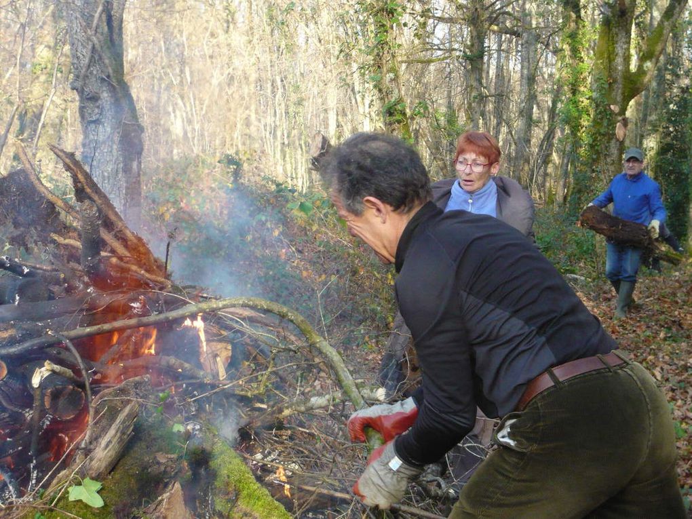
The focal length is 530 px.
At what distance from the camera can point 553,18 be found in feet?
59.8

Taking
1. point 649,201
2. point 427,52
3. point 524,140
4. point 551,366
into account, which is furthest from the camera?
point 524,140

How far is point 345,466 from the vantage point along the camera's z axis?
3.07 meters

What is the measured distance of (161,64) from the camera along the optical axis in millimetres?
23891

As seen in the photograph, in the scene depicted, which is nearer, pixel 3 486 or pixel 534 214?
pixel 3 486

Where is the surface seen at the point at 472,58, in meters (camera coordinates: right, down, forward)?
(2.73, -4.33, 11.47)

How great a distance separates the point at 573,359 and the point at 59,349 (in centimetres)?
301

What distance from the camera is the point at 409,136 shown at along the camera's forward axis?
6750 mm

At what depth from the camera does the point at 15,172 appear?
14.2ft

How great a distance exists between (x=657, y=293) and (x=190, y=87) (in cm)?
2123

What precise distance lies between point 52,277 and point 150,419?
1993mm

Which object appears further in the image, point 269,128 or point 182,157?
point 269,128

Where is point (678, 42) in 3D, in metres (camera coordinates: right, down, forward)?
(10.75, -7.01, 17.17)

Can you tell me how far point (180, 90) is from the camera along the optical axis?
2436cm

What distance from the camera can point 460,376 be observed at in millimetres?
1694

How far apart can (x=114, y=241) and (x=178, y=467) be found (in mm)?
2032

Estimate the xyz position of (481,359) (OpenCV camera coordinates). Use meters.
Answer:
(0.44, 0.32, 1.72)

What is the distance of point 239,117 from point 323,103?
280 inches

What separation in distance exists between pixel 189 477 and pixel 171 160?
35.3ft

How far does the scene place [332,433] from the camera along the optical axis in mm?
3596

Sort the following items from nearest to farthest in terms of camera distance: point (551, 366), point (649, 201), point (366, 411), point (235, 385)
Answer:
point (551, 366) → point (366, 411) → point (235, 385) → point (649, 201)

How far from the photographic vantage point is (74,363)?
334 centimetres
